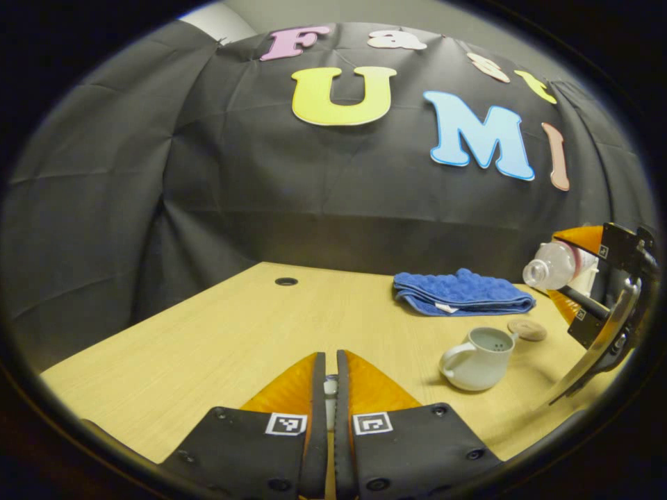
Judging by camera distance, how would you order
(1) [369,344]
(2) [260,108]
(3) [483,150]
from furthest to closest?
(2) [260,108], (3) [483,150], (1) [369,344]

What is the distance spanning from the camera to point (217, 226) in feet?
2.200

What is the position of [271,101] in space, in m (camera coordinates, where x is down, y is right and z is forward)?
(-0.556, -0.199, 0.553)

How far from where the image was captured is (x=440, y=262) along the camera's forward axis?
23.96 inches

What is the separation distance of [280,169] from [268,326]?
0.497 metres

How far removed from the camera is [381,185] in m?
0.585

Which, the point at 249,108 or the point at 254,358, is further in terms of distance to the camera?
the point at 249,108

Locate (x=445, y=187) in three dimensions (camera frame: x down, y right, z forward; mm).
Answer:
(-204, 322, 560)

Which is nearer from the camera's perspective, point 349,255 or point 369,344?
point 369,344

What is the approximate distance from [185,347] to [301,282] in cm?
35.5

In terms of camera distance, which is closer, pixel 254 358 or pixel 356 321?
pixel 254 358

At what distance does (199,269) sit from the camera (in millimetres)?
692

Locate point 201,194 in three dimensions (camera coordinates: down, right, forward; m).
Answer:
(-0.216, -0.446, 0.639)

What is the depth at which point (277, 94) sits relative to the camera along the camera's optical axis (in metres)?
0.549

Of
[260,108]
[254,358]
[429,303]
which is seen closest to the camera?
[254,358]

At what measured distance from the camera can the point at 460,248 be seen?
587 mm

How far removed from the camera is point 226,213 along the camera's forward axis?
654 millimetres

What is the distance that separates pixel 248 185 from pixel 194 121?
16.20 inches

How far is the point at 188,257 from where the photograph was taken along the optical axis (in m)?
0.681

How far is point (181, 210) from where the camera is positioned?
0.648 metres

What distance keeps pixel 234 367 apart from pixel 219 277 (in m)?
0.577

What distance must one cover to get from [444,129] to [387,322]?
2.063ft

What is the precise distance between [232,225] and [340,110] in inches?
20.99
